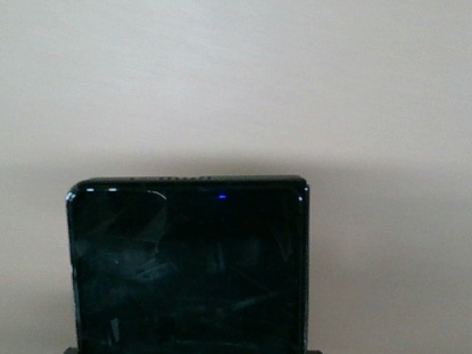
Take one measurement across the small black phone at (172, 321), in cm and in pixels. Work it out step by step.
True size ≈ 7.0 cm
Opposite edges: (77, 323), (306, 320)
Size in pixels = √((306 - 77)² + (323 - 320)²) = 229 px
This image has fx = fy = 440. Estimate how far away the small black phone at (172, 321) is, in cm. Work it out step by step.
Depth = focal length · true size / size in pixels = 440 · 7.0 / 229 = 13.4 cm
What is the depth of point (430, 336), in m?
0.248
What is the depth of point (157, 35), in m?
0.213
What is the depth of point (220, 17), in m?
0.212
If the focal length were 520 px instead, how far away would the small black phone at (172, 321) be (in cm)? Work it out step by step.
Depth = focal length · true size / size in pixels = 520 · 7.0 / 229 = 15.9 cm
